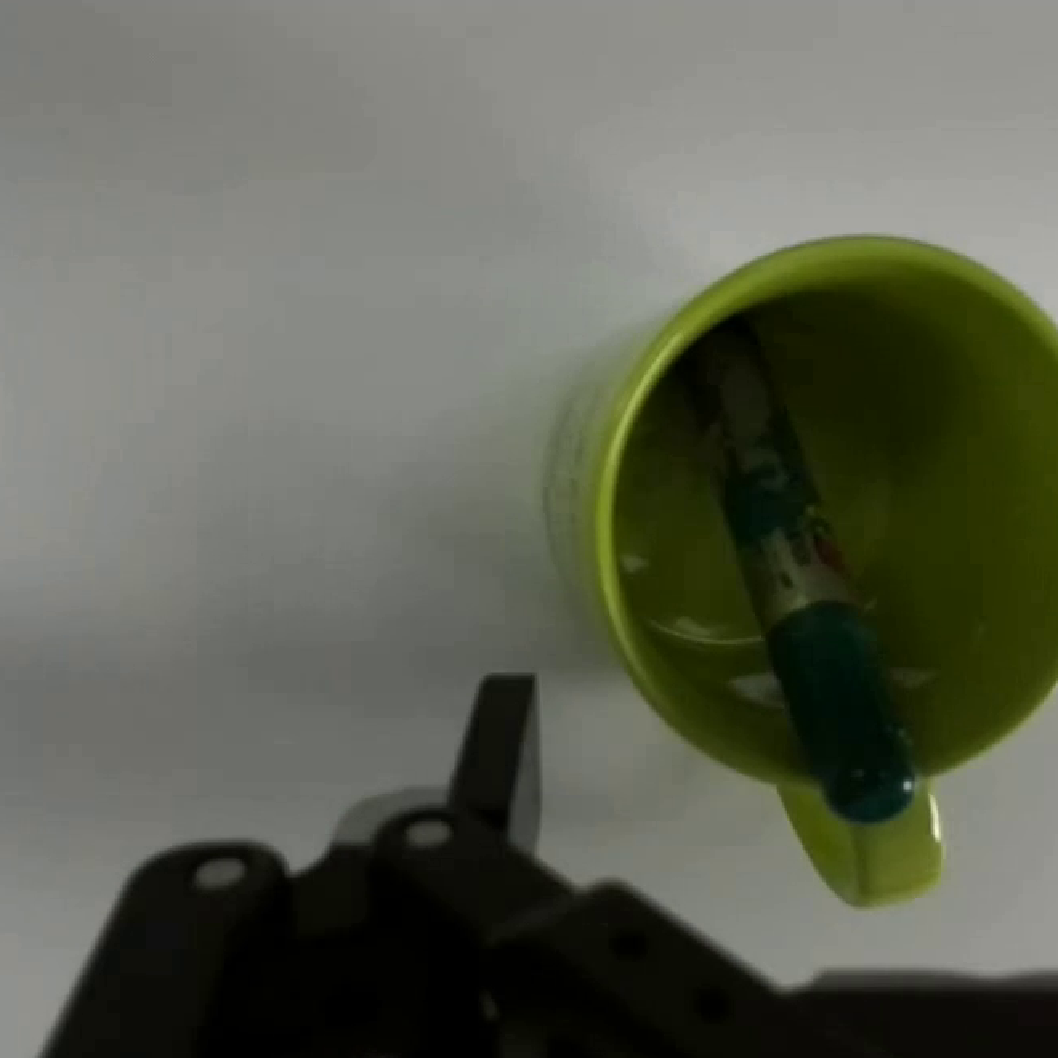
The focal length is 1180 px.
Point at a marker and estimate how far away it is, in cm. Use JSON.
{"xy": [835, 691], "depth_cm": 18.4}
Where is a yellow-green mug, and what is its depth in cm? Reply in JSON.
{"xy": [1018, 483], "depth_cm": 21.3}
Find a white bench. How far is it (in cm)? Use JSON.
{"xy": [10, 323], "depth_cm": 24.5}
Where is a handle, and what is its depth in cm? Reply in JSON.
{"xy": [895, 869], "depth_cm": 21.0}
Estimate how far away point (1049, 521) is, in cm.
20.3
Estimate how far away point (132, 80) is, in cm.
24.2
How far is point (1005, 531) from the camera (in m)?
0.219
